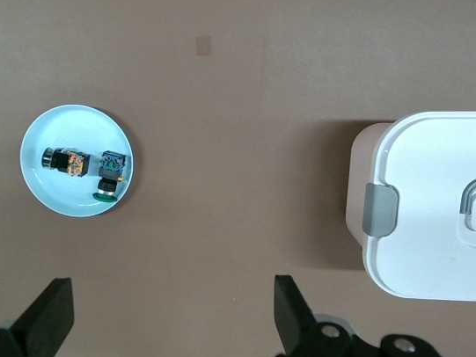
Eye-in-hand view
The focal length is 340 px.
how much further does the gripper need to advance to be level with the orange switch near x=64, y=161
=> 374 mm.
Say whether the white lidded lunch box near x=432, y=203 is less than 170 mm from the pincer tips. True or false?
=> False.
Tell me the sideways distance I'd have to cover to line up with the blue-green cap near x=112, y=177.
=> 125 mm to the left.
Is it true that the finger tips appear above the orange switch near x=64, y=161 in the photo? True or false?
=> False.
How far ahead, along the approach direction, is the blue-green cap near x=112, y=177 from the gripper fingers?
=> 375 mm.
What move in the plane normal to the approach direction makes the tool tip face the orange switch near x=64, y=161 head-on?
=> 199 mm to the left and 18 mm up.
